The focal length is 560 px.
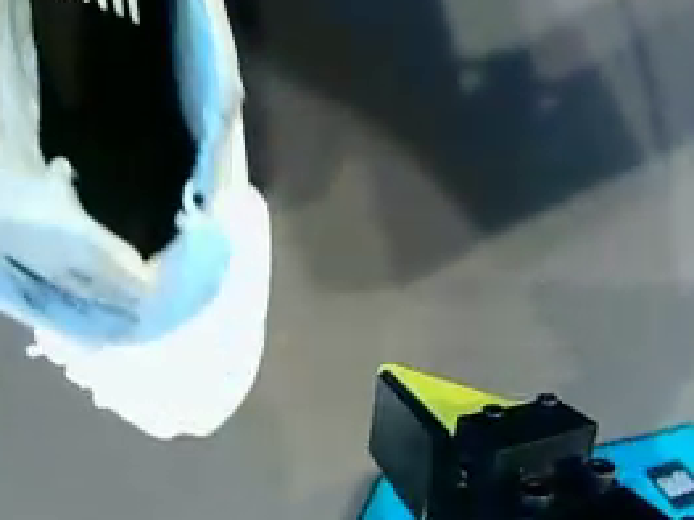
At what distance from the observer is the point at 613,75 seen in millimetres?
303

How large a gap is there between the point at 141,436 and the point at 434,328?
0.597ft

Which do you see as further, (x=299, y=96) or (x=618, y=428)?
(x=618, y=428)

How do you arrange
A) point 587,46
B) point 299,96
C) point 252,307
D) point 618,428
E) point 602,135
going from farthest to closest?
point 618,428
point 602,135
point 587,46
point 299,96
point 252,307

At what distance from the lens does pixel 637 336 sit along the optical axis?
0.392m

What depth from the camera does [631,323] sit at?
383 mm

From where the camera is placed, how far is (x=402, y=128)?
275 mm

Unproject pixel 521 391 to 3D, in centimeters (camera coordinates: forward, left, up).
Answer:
(37.1, -12.5, -9.3)

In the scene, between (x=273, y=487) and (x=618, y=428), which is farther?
(x=618, y=428)

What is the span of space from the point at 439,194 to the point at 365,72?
0.076 metres

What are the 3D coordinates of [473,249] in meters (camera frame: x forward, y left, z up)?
(0.314, -0.073, 0.004)

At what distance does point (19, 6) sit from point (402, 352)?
267 mm

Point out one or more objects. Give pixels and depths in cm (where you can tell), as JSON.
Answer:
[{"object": "black insole", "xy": [101, 19], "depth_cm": 18.5}, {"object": "shoe", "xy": [101, 154]}]

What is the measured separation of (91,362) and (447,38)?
227 millimetres

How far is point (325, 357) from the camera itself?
0.314 meters

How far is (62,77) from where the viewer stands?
0.191 meters

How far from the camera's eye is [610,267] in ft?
1.164

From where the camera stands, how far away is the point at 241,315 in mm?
229
